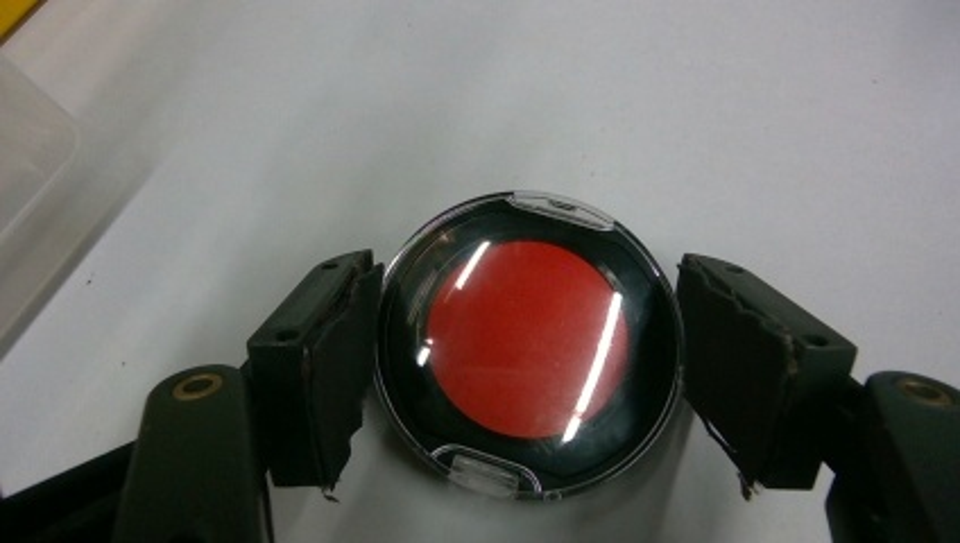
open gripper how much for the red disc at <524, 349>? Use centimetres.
The breadth of the red disc at <524, 349> is about 3.6cm.
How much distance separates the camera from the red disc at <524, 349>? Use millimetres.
The distance between the lens and the red disc at <524, 349> is 87mm.
